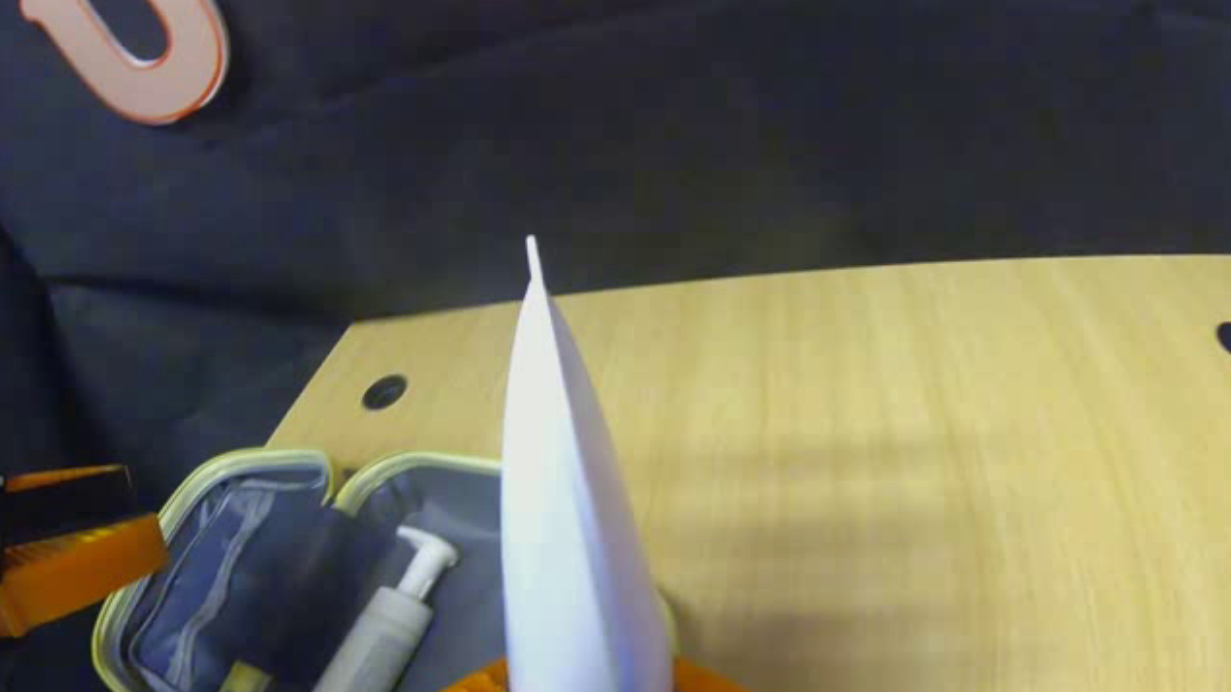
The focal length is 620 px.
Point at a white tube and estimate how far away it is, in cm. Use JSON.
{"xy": [584, 621], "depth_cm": 9.6}
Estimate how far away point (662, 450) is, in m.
0.47
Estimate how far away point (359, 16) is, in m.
0.34
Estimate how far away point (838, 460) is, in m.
0.41
